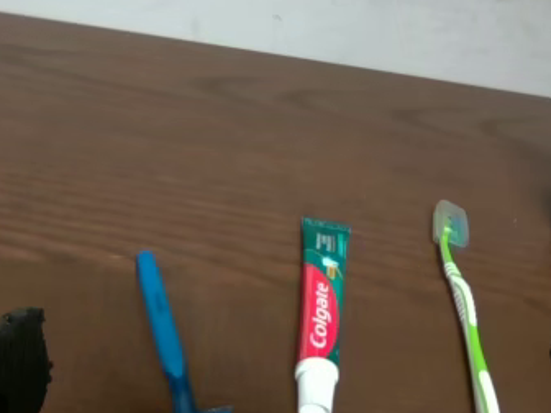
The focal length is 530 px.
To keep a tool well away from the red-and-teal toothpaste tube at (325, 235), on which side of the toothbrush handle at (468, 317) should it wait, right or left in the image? right
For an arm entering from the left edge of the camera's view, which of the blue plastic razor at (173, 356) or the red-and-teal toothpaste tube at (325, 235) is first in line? the blue plastic razor
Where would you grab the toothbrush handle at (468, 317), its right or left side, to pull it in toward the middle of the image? left
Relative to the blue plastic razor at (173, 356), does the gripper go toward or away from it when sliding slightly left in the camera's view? toward
